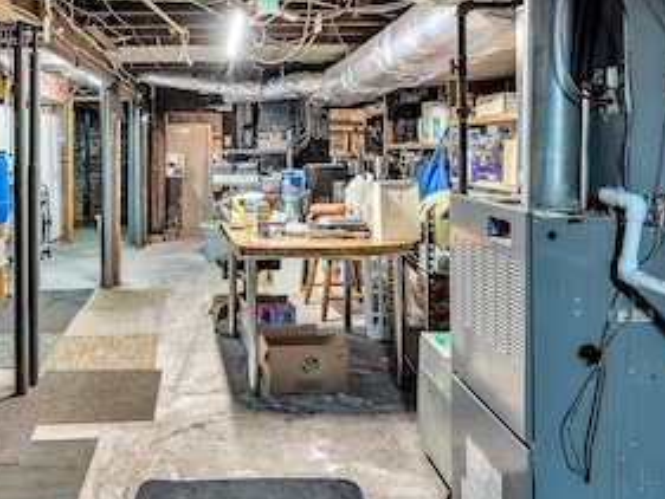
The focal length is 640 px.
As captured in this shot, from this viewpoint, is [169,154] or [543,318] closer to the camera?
[543,318]

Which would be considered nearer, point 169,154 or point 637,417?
point 637,417

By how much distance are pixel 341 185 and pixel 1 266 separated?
10.2ft

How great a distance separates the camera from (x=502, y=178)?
5.01m

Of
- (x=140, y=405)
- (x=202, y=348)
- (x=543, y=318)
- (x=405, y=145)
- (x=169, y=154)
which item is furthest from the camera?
(x=169, y=154)

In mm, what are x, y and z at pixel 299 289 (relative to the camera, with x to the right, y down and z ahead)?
(-328, 321, 5733)

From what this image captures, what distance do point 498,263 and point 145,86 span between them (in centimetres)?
693

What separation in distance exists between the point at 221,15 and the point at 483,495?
3.06 meters

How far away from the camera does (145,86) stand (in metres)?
7.83

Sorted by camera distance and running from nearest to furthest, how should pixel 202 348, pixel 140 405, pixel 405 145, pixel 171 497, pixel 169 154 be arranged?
pixel 171 497, pixel 140 405, pixel 202 348, pixel 405 145, pixel 169 154

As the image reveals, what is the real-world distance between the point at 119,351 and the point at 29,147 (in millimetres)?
1536

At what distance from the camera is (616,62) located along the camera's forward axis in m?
1.74

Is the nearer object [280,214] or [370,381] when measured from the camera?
[370,381]

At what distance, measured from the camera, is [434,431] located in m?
2.83

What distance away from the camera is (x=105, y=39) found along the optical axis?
15.3ft

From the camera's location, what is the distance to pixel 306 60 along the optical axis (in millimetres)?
6392

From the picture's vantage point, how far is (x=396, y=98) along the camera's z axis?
681 centimetres

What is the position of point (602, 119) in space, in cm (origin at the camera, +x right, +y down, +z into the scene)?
(71, -36, 178)

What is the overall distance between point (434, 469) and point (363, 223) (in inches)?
68.6

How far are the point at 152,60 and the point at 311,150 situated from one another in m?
2.97

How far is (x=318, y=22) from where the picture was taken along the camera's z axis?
4.05 meters

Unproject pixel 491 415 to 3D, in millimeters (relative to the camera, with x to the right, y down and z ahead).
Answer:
(444, 464, 2034)

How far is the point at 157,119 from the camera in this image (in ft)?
28.2
